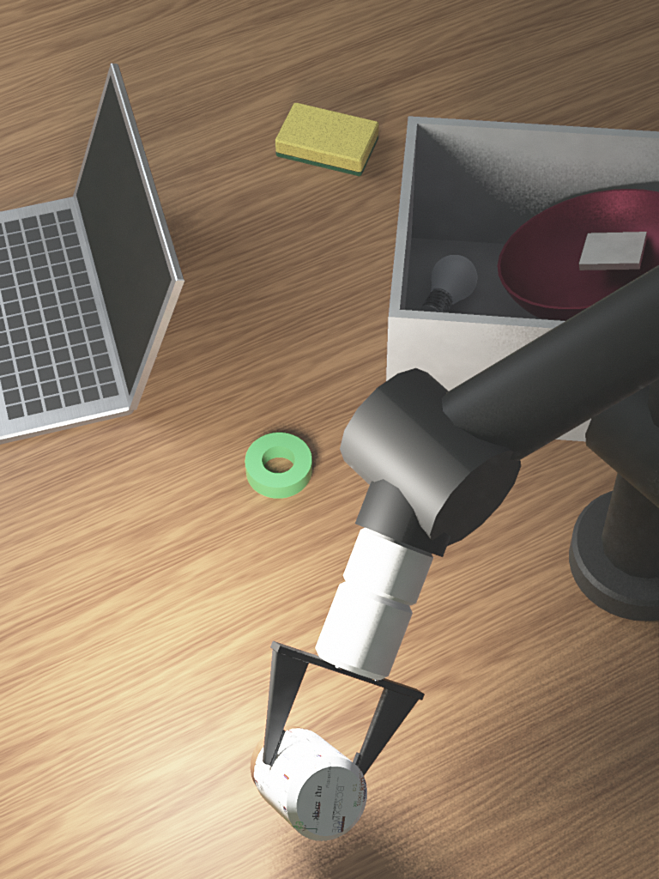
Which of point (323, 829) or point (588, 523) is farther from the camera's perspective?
point (588, 523)

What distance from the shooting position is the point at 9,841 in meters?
1.343

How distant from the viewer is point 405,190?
60.57 inches

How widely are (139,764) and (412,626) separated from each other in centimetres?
27.4

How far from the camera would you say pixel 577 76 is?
1875 mm

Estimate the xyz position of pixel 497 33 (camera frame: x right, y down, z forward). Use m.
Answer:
(0.201, -0.486, 1.919)

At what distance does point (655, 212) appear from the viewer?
5.265ft

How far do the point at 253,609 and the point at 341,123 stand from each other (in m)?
0.612

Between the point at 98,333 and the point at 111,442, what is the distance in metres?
0.130

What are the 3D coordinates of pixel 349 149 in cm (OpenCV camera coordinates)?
(2.2, -32.1, 177.3)

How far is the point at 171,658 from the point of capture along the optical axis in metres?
1.440

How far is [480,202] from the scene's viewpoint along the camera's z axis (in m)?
1.673

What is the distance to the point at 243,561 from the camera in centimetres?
149.8

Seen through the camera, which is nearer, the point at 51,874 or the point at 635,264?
the point at 51,874

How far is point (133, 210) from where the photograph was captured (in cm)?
156.4

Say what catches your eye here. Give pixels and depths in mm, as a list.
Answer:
- laptop (86, 287): 1678 mm
- tile (613, 251): 1592 mm

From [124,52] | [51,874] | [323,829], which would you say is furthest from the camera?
[124,52]

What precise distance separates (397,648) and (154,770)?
0.270 m
